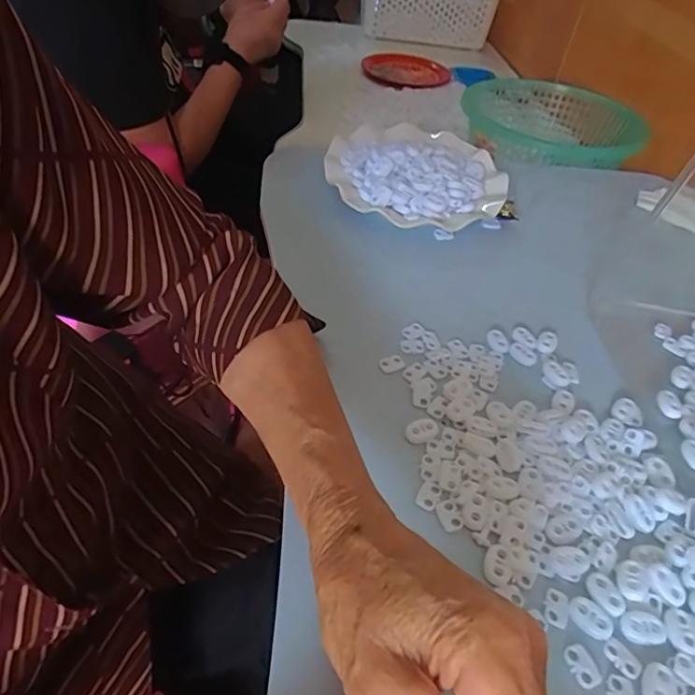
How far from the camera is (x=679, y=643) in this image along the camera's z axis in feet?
0.87

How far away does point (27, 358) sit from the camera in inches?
10.19

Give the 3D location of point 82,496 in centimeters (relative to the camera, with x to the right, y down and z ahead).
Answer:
(-16.9, 9.5, 33.9)

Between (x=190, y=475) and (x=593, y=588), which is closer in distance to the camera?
(x=593, y=588)

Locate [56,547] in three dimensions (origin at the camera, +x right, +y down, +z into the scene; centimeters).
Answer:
(-17.2, 11.9, 31.4)

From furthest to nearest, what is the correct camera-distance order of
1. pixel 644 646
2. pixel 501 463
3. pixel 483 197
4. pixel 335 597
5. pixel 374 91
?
pixel 374 91 > pixel 483 197 > pixel 501 463 > pixel 644 646 > pixel 335 597

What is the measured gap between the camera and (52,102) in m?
0.23

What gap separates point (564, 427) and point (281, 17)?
2.810 ft

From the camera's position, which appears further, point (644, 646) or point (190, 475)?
point (190, 475)

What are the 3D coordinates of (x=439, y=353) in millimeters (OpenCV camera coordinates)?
(69, 5, 398)

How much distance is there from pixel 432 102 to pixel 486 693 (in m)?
0.97

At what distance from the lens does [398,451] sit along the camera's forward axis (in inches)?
13.23

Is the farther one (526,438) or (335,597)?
(526,438)

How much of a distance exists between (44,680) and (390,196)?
0.45 metres

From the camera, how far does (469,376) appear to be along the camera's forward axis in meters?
0.38

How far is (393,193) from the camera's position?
0.50 m

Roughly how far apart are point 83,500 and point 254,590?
15.4 cm

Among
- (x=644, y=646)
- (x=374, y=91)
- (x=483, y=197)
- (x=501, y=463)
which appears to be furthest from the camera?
(x=374, y=91)

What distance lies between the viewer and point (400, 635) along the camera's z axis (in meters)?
0.18

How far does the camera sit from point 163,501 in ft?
1.31

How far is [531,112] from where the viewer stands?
0.88m

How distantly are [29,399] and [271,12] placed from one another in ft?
2.79

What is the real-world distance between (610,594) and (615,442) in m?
0.11
